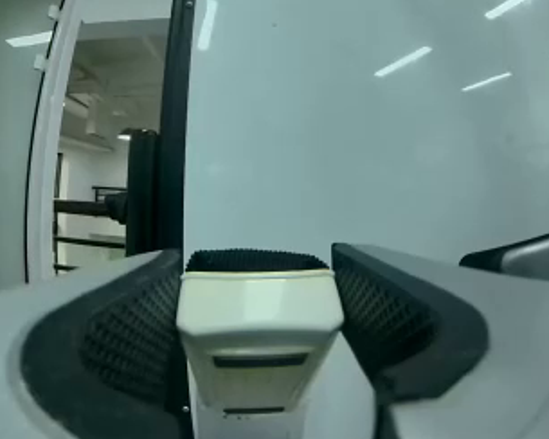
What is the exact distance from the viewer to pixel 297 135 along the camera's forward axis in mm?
206

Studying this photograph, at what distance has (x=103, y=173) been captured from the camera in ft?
10.201

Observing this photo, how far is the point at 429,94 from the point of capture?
0.771 ft

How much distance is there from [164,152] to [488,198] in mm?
328

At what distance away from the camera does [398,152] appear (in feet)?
0.760

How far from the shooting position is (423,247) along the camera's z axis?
25.0 centimetres

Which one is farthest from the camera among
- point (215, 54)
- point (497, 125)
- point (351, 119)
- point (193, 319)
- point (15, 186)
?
point (15, 186)

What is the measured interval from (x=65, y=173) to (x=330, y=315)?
4.032 m

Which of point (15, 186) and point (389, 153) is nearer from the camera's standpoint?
point (389, 153)

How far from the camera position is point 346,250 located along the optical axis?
93 mm

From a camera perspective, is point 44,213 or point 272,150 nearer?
point 272,150

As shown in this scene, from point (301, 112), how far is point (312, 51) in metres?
0.058

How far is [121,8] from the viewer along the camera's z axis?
1148 mm

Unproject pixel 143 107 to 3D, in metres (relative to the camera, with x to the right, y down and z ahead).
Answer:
(-1.632, -1.307, 2.899)

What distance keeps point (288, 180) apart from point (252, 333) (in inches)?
5.80

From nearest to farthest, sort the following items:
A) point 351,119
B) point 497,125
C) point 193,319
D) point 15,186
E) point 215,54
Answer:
point 193,319 → point 215,54 → point 351,119 → point 497,125 → point 15,186

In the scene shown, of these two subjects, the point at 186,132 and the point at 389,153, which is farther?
the point at 389,153

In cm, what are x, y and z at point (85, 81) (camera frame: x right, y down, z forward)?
(-232.3, -152.3, 253.5)

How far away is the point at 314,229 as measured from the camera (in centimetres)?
21.9

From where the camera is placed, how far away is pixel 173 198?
18.7 centimetres

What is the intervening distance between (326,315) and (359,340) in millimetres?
18

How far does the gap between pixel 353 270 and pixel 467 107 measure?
0.916 feet

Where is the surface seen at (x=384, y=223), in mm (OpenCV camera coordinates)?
(94, 7, 235)
